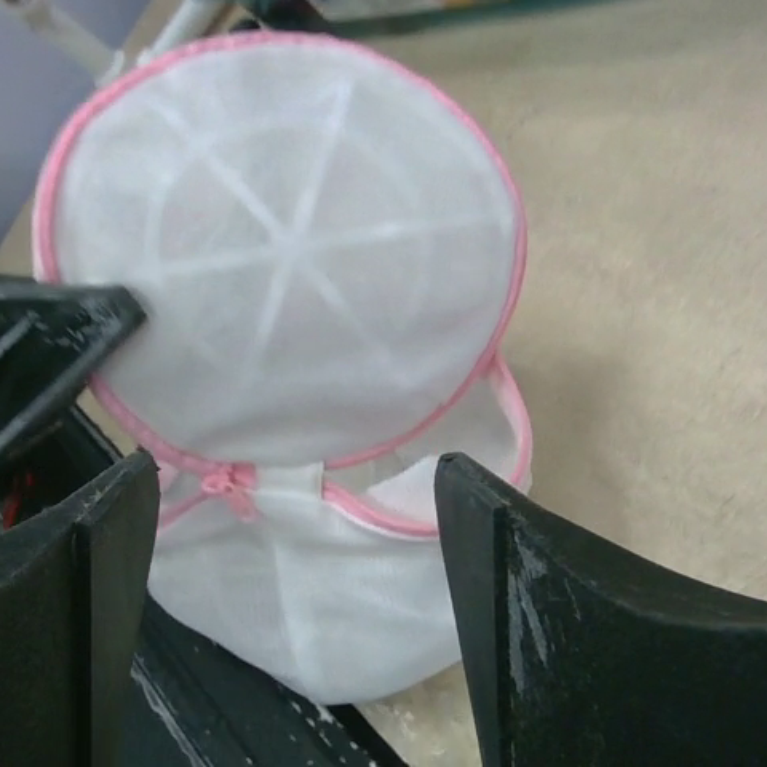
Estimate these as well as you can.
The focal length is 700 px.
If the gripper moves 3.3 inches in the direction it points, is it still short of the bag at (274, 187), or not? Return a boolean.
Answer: True
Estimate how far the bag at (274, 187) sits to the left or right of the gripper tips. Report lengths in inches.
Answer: 0.3 to the left
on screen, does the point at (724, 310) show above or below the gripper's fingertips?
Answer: Above
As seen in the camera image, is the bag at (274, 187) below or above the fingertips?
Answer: Above
